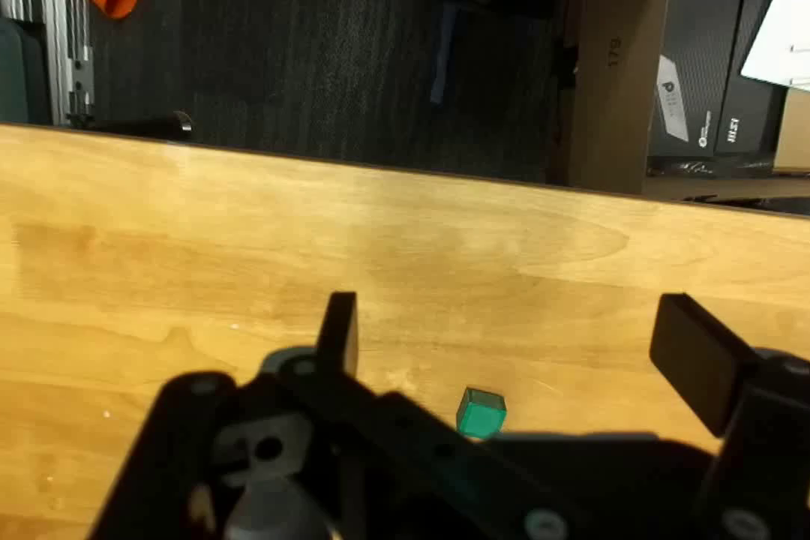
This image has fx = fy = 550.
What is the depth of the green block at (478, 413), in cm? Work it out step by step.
Real span ~ 4.1 cm
Opposite edges: (457, 409), (505, 420)
Span in pixels = sqrt((505 - 457)**2 + (420 - 409)**2) = 49 px
Distance from the camera = focal length * real span / span in pixels = 550 * 4.1 / 49 = 46.0 cm
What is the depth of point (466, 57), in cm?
111.9
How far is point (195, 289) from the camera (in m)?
0.466
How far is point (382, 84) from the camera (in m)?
1.135
